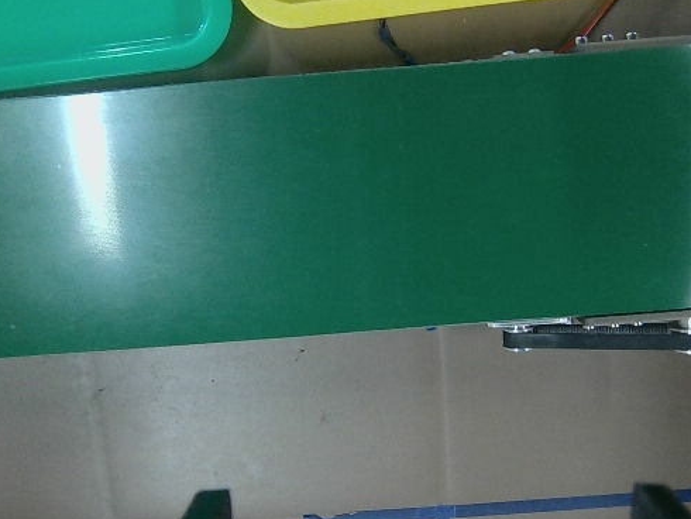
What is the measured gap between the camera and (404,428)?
468 mm

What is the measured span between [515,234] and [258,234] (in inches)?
5.81

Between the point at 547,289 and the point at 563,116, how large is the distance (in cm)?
9.9

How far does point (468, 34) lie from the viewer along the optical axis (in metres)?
0.42

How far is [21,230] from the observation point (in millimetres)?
386

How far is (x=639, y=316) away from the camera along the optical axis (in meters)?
0.37

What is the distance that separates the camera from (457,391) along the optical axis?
461 millimetres

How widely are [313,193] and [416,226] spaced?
0.06 metres

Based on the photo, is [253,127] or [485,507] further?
[485,507]

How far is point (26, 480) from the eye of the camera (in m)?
0.49

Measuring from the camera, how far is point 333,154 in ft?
1.21

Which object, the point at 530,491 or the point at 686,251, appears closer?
the point at 686,251

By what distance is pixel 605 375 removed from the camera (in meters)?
0.45

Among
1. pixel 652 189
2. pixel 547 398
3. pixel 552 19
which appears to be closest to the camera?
pixel 652 189

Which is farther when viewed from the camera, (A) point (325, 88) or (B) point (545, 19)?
(B) point (545, 19)

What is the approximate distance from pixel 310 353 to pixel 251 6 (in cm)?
23.1

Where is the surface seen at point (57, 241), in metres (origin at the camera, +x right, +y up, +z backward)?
(-0.166, 0.010, -0.386)

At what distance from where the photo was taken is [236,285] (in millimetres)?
383

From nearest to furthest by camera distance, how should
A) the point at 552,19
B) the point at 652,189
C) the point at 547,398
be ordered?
the point at 652,189 < the point at 552,19 < the point at 547,398

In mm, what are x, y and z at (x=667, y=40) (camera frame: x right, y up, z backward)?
(178, 121, -350)

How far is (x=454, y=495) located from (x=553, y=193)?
0.789ft

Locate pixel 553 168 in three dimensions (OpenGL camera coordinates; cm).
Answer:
(11.8, 5.2, -36.3)

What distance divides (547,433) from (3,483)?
40.0cm
